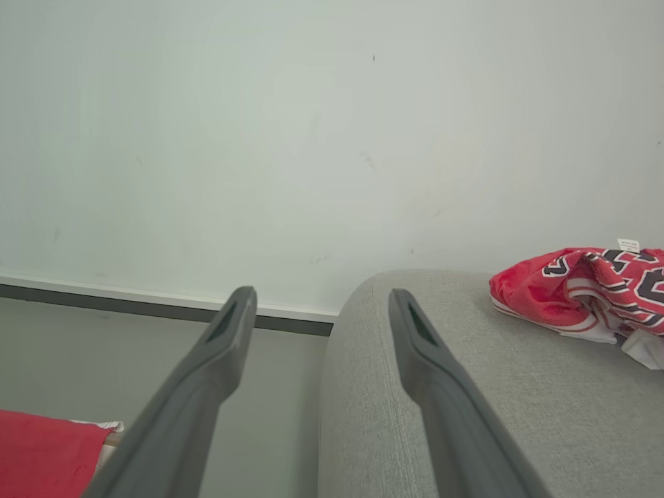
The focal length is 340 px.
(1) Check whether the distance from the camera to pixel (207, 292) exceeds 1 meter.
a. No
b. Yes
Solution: a. No
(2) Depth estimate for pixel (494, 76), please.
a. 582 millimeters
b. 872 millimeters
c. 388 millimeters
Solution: a. 582 millimeters
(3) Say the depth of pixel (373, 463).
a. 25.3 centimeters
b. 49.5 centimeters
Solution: a. 25.3 centimeters
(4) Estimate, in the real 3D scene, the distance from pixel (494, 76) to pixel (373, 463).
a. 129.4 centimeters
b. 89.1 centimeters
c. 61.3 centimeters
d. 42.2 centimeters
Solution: c. 61.3 centimeters
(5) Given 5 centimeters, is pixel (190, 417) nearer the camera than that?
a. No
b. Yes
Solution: a. No
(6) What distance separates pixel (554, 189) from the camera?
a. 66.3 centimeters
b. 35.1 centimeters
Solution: a. 66.3 centimeters
